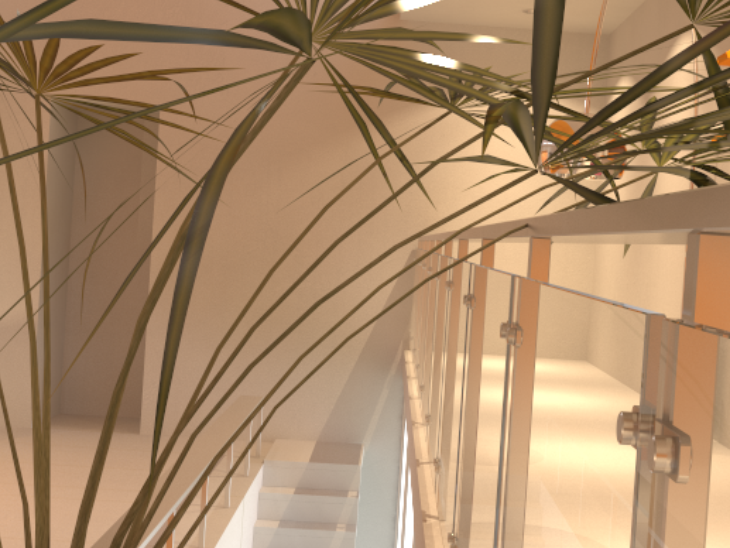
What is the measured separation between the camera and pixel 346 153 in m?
9.91

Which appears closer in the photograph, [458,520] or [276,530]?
[458,520]

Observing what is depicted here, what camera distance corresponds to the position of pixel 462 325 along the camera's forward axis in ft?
9.90

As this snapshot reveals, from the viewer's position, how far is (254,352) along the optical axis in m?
9.97

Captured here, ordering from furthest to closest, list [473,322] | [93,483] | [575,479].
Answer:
[473,322], [93,483], [575,479]

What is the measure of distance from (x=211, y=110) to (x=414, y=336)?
293 cm

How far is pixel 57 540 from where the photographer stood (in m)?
6.57

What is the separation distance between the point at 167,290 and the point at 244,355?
795 mm

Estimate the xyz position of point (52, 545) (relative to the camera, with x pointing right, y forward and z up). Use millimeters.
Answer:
(-1574, 6451, -1375)

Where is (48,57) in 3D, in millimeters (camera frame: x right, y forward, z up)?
(-670, 2698, 460)

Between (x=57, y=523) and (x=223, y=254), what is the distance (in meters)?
3.42

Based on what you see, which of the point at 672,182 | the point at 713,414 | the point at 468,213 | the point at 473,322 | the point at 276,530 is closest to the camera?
the point at 713,414

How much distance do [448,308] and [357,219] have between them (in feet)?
20.2

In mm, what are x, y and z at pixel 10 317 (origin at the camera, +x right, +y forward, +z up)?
(-2771, 10001, -337)

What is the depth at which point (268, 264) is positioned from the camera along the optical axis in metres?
9.95

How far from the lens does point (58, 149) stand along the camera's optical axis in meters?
10.3

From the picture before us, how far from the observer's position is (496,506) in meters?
1.89

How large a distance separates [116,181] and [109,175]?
8cm

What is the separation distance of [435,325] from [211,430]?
3.22 meters

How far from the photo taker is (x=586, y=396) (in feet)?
3.64

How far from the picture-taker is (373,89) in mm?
2628

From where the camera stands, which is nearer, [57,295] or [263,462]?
[263,462]

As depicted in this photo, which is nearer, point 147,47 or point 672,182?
point 672,182
